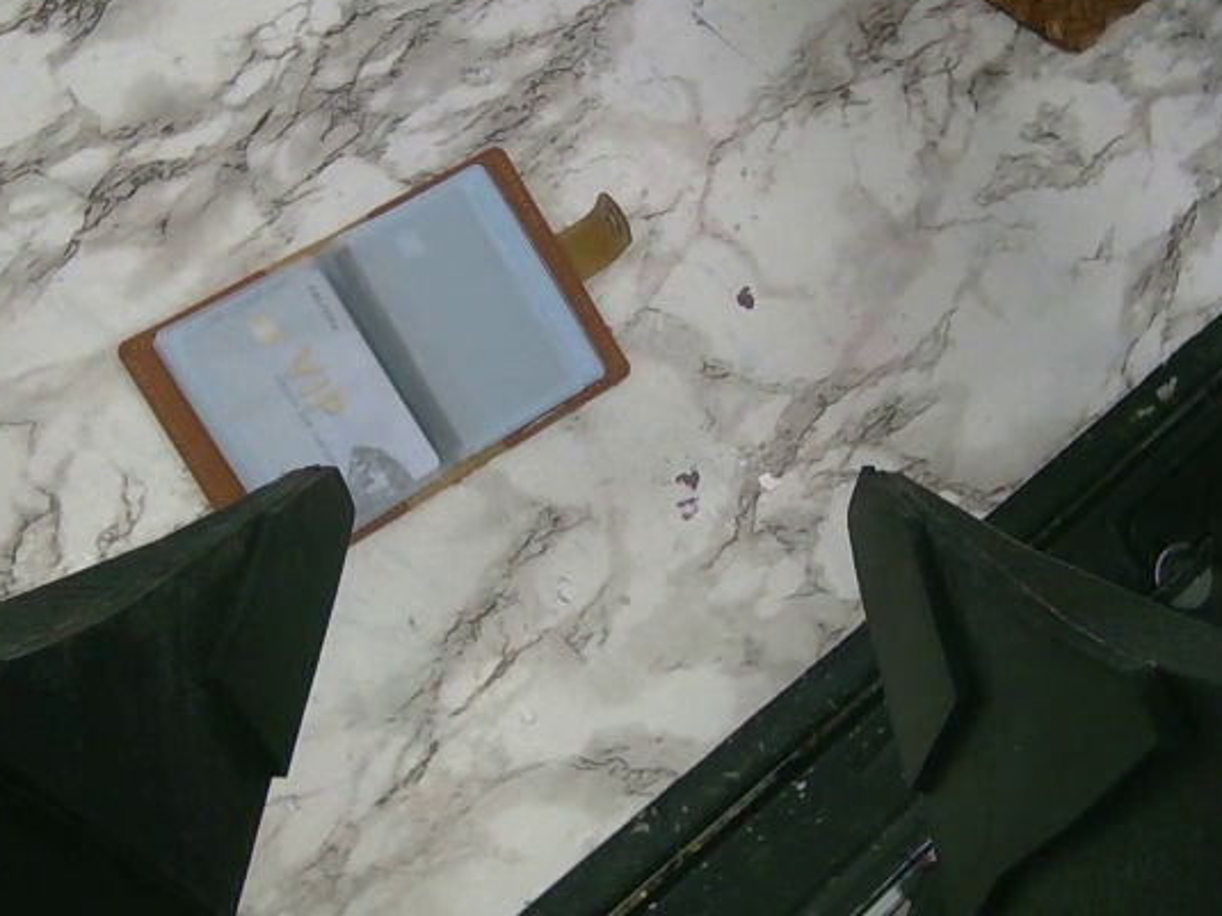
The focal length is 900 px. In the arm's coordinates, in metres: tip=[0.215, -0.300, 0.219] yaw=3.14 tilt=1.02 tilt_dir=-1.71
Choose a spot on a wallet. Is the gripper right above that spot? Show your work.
Wallet: pixel (414, 343)
Going straight down, the gripper lands at: (503, 494)
Gap right in the image ≈ -0.035 m
Gap up in the image ≈ 0.056 m
Image right, in the arm's axes = (cos(yaw), sin(yaw)) = (cos(3.14), sin(3.14)) = (-1.000, 0.002)
Image up, in the arm's axes = (-sin(yaw), cos(yaw)) = (-0.002, -1.000)
Move = gap right * image right + gap up * image up = -0.035 * (-1.000, 0.002) + 0.056 * (-0.002, -1.000) = (0.035, -0.056) m
Target = tip + move = (0.215, -0.300) + (0.035, -0.056) = (0.250, -0.356) m
Distance to move = sqrt(0.035^2 + (-0.056)^2) = 0.066 m
Lined up (within 0.02 m)? 0.066 >= 0.02, so no
